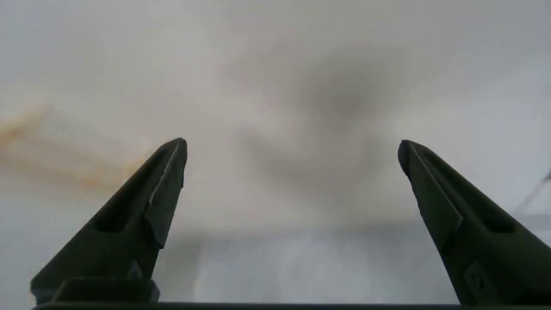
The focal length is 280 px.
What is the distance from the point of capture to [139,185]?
96 millimetres

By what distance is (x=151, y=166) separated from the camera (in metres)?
0.105

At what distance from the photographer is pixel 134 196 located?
3.63 inches

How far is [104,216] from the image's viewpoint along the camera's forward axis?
82 mm

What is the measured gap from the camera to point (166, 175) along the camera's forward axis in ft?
0.343

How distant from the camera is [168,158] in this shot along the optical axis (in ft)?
0.365

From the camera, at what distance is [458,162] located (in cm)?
24.7
